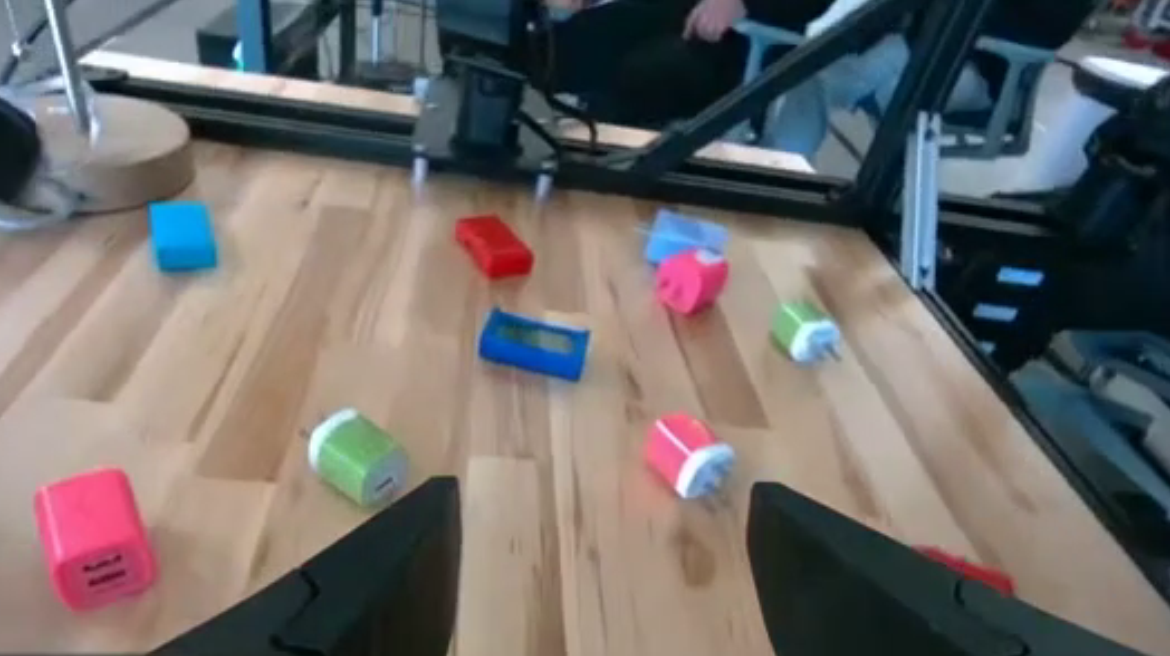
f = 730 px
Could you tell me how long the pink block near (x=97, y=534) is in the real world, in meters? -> Best guess, 0.05 meters.
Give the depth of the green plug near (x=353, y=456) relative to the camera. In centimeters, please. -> Maybe 32 centimeters.
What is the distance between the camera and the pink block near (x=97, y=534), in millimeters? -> Estimated at 262 millimeters.
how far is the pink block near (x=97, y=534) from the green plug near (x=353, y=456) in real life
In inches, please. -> They're about 4 inches apart.
